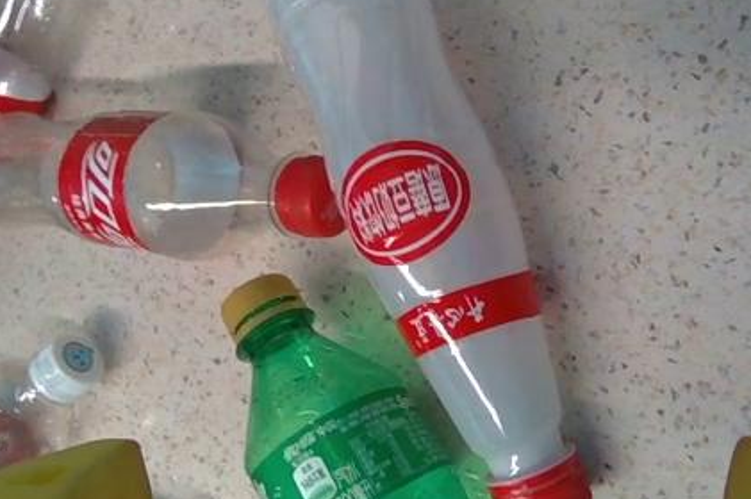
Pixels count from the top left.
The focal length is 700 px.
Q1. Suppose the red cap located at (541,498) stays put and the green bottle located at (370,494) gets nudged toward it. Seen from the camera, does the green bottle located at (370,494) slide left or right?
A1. Right

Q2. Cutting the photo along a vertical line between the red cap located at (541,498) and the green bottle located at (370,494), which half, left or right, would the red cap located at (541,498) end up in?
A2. Right

